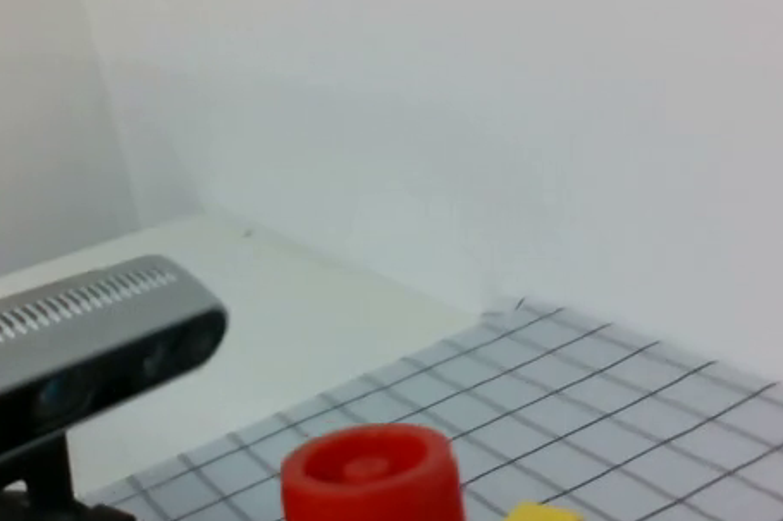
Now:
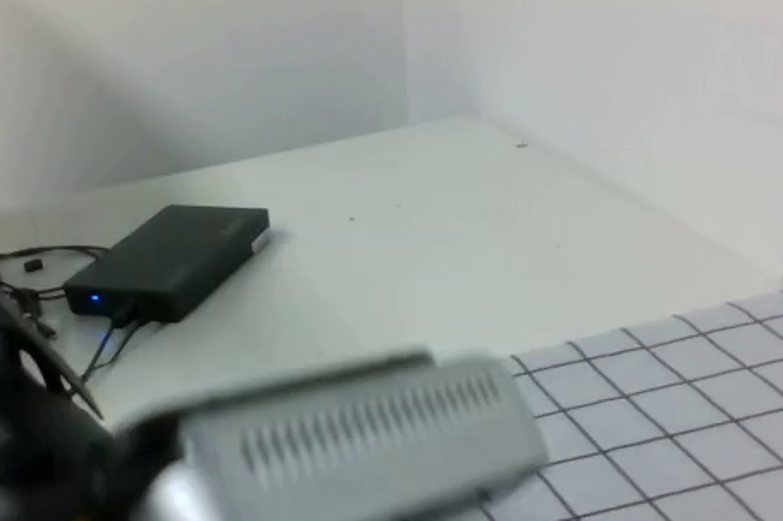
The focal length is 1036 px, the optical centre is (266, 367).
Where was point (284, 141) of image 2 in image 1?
[28, 258]
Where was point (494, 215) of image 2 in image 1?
[236, 297]
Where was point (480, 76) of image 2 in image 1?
[201, 177]
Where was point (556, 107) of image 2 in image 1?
[271, 196]
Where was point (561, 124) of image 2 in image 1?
[279, 210]
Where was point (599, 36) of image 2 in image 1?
[296, 132]
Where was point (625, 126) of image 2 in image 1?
[332, 205]
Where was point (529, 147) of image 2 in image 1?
[254, 233]
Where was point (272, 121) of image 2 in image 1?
[13, 240]
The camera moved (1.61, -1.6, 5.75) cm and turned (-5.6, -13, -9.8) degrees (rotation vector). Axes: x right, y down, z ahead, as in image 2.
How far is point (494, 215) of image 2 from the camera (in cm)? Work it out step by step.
Match in image 1: (236, 297)
Lens distortion: small
Without the rotation = (236, 297) rotated by (5.6, 13, 9.8) degrees = (496, 208)
Shift in y = 208 - 215 = -7 px, too small to triangulate
Depth by eye ≈ 89.9 cm
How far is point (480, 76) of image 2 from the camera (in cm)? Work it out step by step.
Match in image 1: (201, 177)
Lens distortion: small
Without the rotation = (201, 177) rotated by (5.6, 13, 9.8) degrees = (482, 78)
Shift in x = 482 - 480 = 2 px, too small to triangulate
Depth by eye ≈ 108.2 cm
